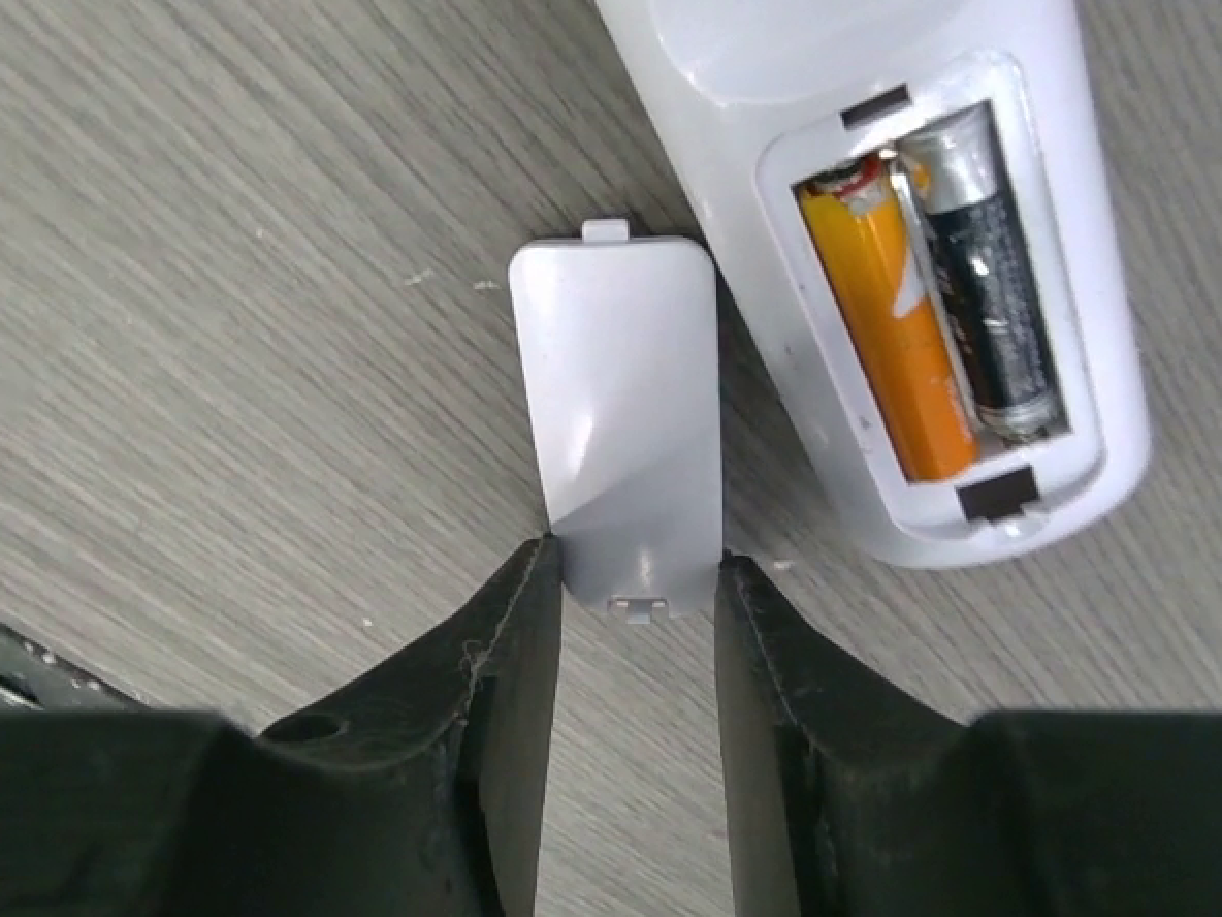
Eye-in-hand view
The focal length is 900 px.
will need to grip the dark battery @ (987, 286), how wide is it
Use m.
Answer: I'd say 0.010 metres.
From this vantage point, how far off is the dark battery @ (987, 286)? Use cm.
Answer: That's 10.1 centimetres.
